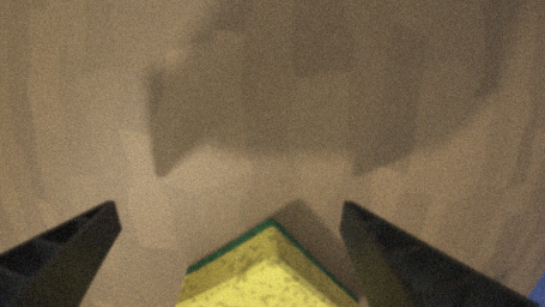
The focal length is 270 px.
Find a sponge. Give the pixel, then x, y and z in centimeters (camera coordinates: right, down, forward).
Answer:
(270, 293), at (0.0, 5.9, 10.3)

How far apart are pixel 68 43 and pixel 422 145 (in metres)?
0.170

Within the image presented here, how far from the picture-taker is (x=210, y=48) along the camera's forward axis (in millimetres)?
94

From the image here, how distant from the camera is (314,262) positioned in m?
0.128

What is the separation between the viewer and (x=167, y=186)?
0.375 feet

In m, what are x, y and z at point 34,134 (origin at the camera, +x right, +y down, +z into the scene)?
(-0.125, -0.006, 0.101)

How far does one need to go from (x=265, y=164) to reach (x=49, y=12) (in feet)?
0.410

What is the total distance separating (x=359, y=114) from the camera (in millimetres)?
107

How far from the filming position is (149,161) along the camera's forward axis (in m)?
0.110

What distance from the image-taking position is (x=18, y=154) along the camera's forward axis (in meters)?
0.104

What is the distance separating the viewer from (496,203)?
0.135 m

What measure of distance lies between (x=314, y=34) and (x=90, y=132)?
0.107 metres

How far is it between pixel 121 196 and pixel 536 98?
24.8 centimetres

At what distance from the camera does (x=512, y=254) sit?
0.162m

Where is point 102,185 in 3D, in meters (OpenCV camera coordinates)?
(-0.083, 0.017, 0.113)
